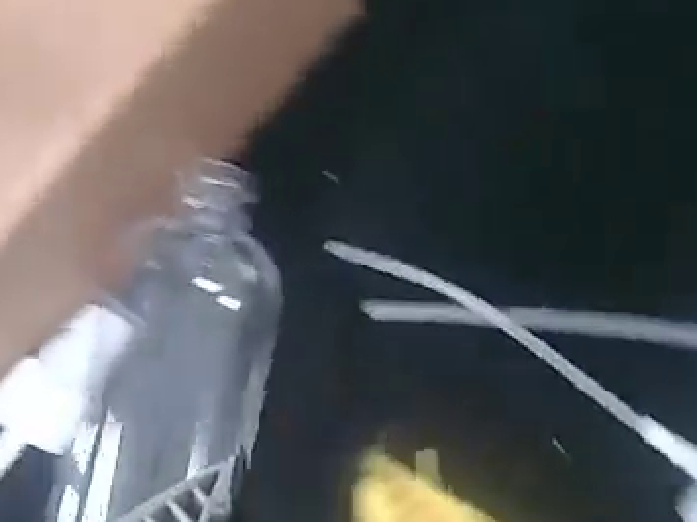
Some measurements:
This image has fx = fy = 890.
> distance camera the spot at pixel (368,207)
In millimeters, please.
About 251 mm
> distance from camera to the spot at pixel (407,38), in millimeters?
About 263 mm
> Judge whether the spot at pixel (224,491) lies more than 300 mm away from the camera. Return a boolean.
False
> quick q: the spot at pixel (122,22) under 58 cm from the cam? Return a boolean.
True
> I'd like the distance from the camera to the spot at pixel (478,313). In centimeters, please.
About 23.3 cm
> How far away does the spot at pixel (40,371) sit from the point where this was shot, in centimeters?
About 25.0 cm
